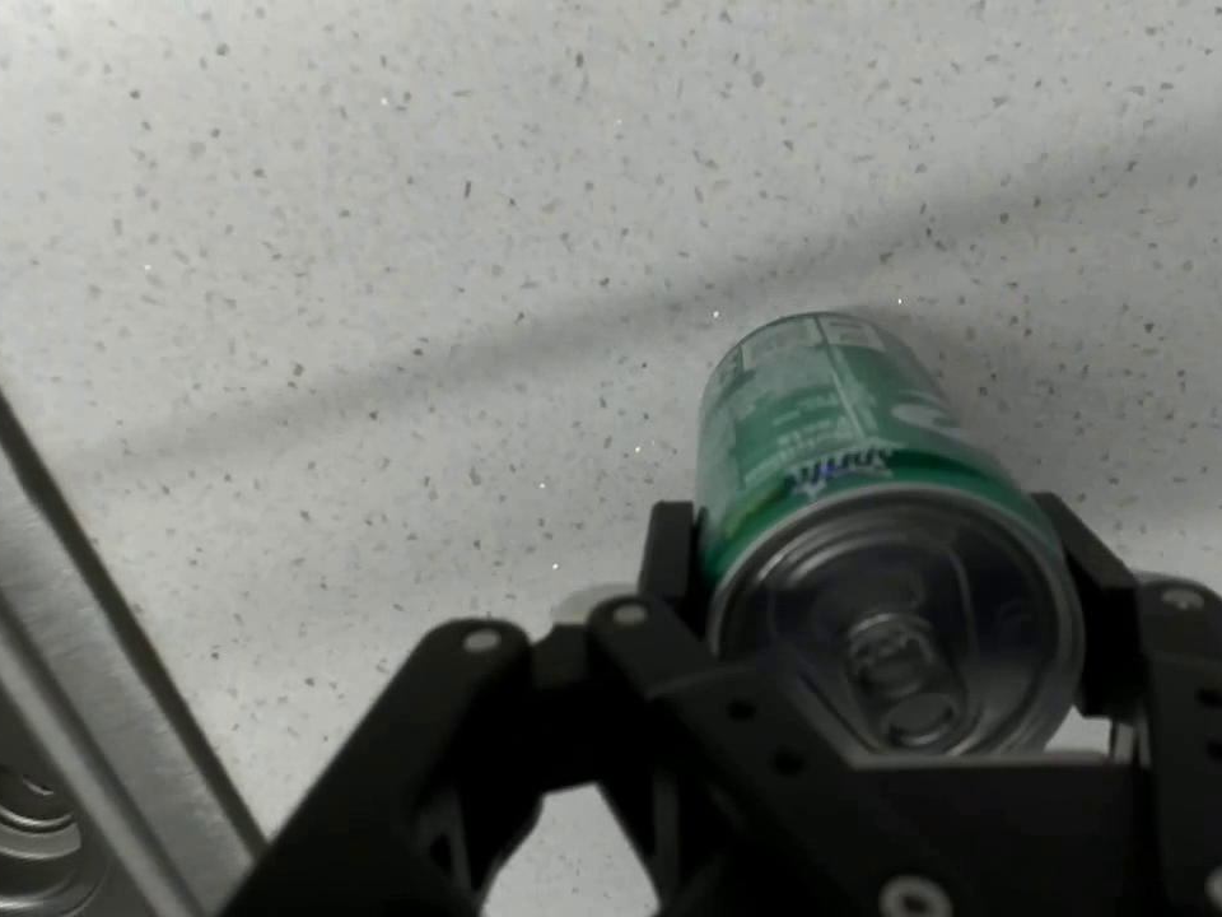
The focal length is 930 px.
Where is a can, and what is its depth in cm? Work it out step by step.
Location: (881, 555)
Edge pixels: (698, 542), (1049, 525)
Apparent span = √((1049 - 698)² + (542 - 525)²) = 351 px
Actual span ≈ 5.2 cm
Distance = focal length · actual span / apparent span = 930 · 5.2 / 351 = 13.8 cm
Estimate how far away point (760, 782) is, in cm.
8.2
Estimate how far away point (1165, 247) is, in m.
0.24
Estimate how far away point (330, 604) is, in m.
0.26
